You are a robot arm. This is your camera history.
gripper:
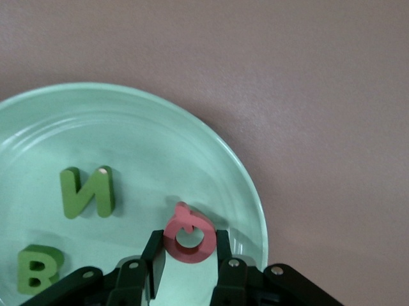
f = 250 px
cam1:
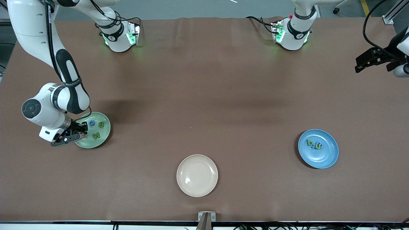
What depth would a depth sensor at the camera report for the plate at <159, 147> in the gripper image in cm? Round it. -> about 15 centimeters
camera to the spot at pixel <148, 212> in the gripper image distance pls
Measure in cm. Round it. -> about 16 centimeters
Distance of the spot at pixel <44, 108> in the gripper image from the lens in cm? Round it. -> about 14 centimeters
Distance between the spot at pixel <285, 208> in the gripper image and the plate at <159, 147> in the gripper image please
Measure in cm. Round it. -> about 9 centimeters
